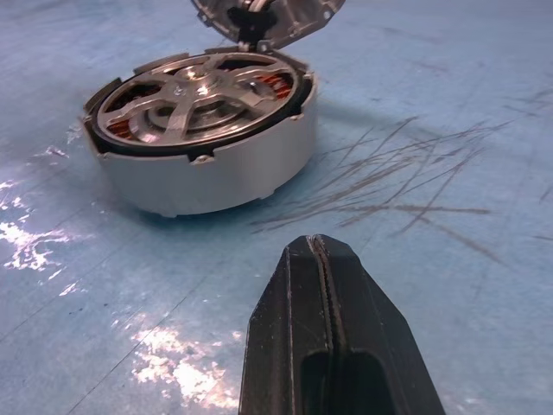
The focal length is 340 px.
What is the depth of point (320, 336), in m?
0.062
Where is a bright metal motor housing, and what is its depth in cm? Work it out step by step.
Pixel: (204, 133)
Edge pixels: (97, 157), (315, 105)
Size in pixels = sqrt((315 - 97)^2 + (157 - 105)^2) = 224 px
Physical size: about 7.9 cm
Depth = focal length * physical size / size in pixels = 340 * 7.9 / 224 = 12.0 cm
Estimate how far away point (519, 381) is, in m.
0.084
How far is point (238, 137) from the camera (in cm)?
11.1
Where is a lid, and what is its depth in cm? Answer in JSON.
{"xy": [265, 25], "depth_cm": 15.9}
